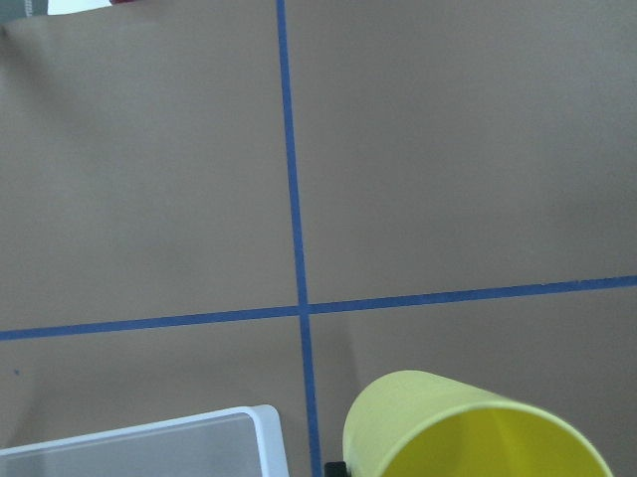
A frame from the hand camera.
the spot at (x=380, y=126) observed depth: 0.49 m
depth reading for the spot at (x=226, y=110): 0.51 m
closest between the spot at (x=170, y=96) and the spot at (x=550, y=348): The spot at (x=550, y=348)
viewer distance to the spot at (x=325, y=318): 0.45 m
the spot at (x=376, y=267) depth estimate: 0.46 m
